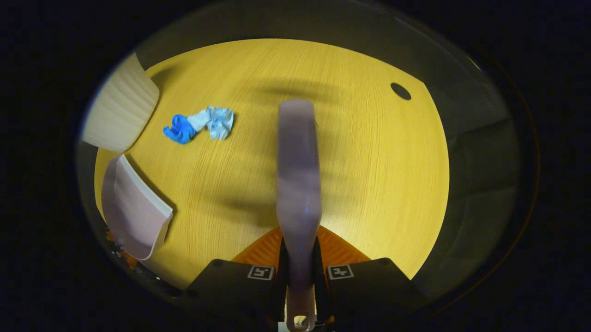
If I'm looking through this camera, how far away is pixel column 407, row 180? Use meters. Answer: Looks like 0.171 meters.
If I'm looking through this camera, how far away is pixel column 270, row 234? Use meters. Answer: Looks like 0.117 meters.
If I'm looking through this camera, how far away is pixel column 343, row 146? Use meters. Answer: Looks like 0.175 meters.
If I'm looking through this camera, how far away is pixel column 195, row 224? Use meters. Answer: Looks like 0.152 meters.
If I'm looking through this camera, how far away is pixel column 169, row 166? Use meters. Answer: Looks like 0.164 meters.
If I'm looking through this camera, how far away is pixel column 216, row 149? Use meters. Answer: Looks like 0.171 meters.
